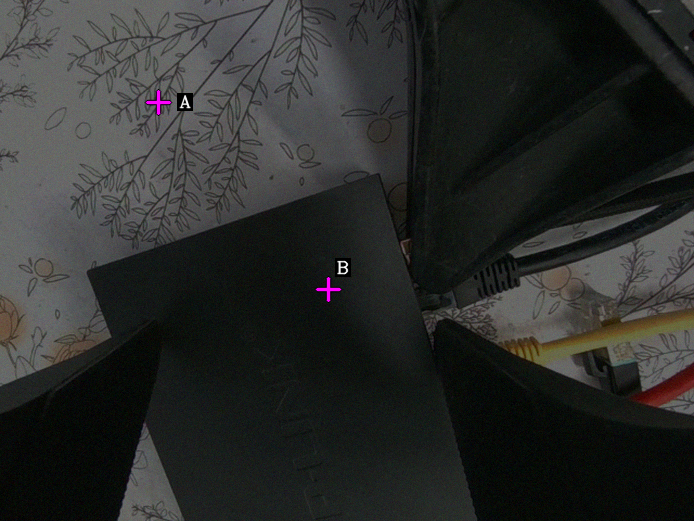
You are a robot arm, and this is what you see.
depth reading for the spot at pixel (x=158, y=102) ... 6 inches
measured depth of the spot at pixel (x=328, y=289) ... 6 inches
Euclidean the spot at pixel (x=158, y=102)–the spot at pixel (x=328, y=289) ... 4 inches
